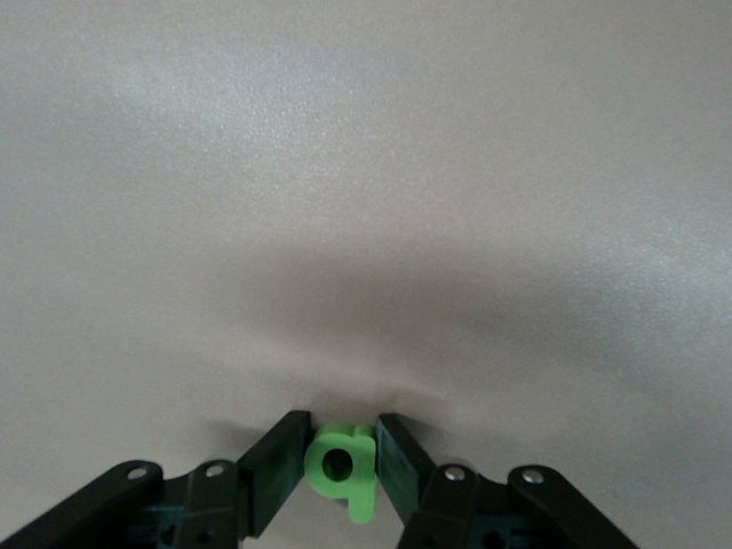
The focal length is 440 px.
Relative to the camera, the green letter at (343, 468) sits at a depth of 15.1 cm.
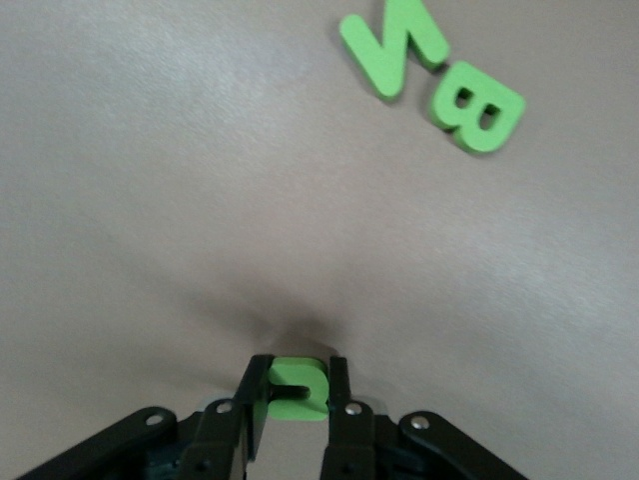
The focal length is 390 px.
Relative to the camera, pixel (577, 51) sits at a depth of 14.6 cm.
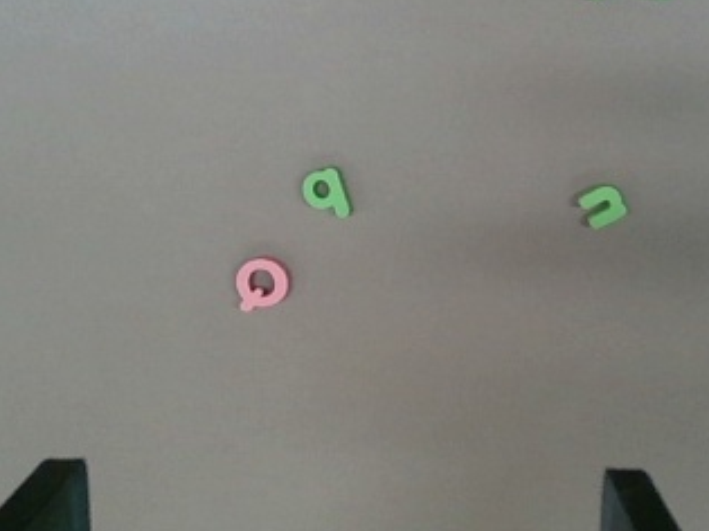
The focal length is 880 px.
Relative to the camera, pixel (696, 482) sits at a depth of 59.9 cm.
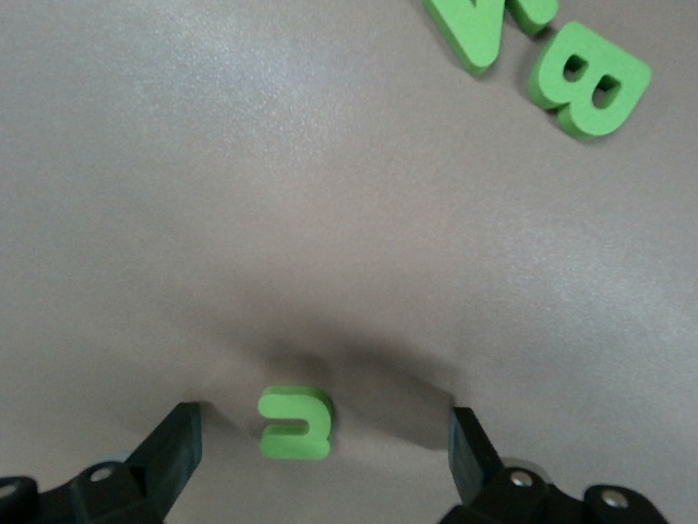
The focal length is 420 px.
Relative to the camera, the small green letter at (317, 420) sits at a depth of 13.8 cm.
